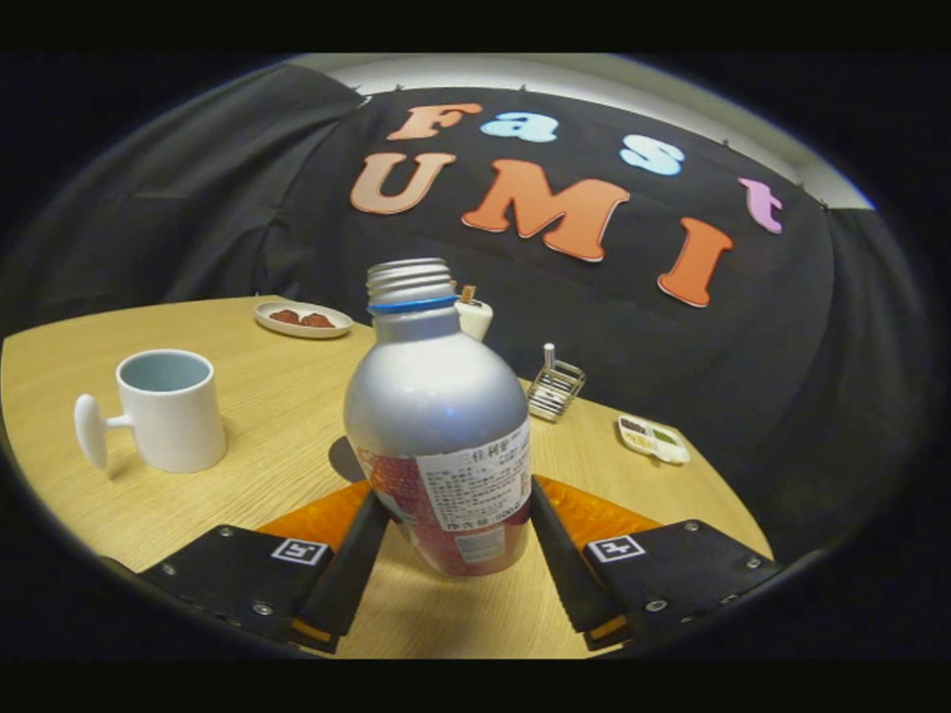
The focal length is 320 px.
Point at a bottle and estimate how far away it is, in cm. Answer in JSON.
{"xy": [437, 402], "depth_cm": 9.6}
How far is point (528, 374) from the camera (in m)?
0.841
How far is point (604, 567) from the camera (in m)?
0.062
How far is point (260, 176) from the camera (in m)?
0.683
